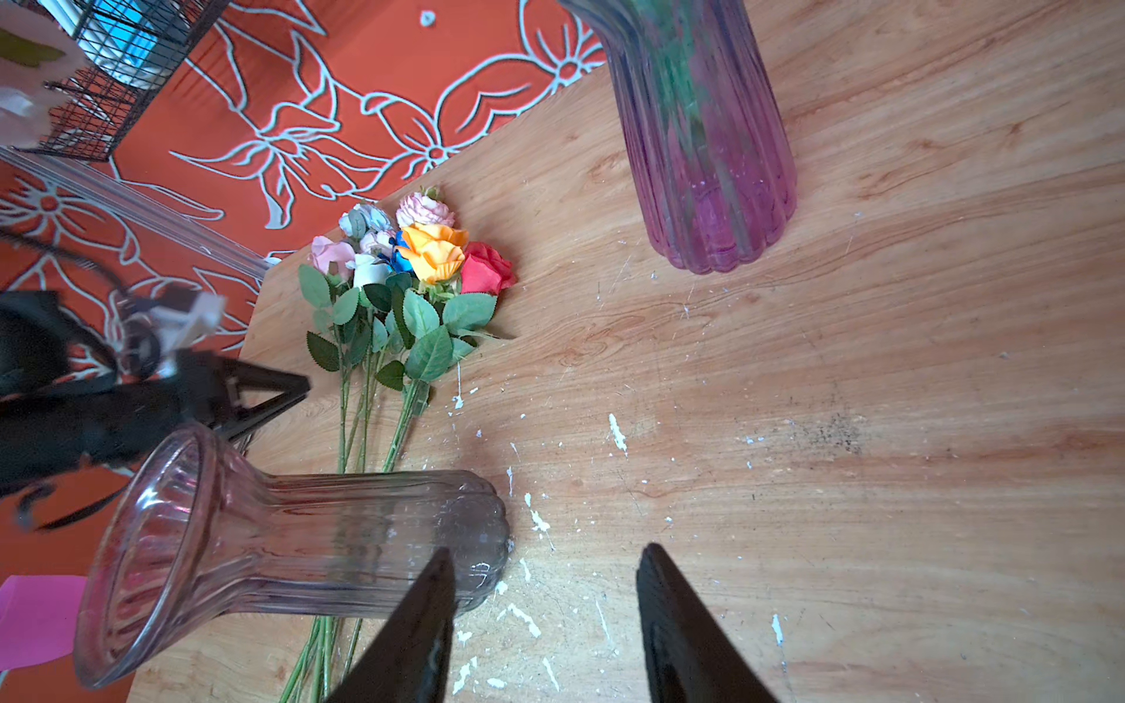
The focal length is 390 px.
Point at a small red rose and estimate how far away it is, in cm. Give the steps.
Pixel: (486, 269)
Endpoints: (462, 266), (511, 270)
Apparent span = √((511 - 462)² + (270 - 266)²) = 49 px
Actual span ≈ 5.0 cm
Distance from the camera = focal length × actual span / apparent span = 390 × 5.0 / 49 = 39.8 cm
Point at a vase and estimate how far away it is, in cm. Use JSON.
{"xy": [224, 538], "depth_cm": 16.5}
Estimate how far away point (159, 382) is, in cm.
32.1
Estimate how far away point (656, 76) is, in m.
0.196
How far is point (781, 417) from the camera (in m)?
0.250
